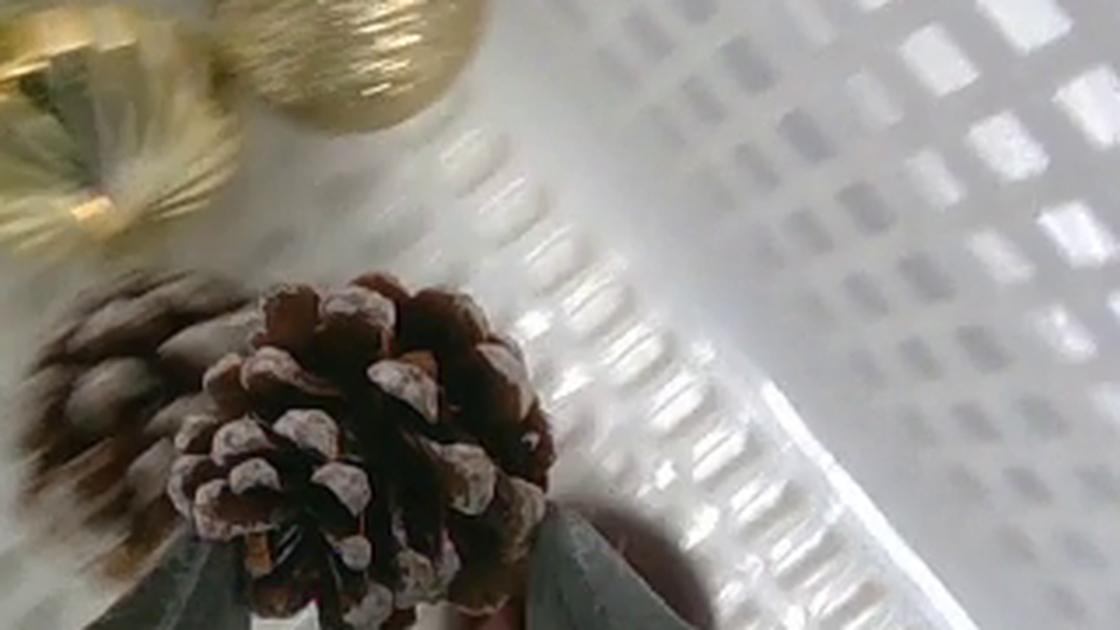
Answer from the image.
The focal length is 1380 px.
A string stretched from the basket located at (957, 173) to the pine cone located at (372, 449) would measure 0.064 meters.
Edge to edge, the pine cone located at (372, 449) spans 0.037 meters.
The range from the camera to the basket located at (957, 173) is 0.135 meters.
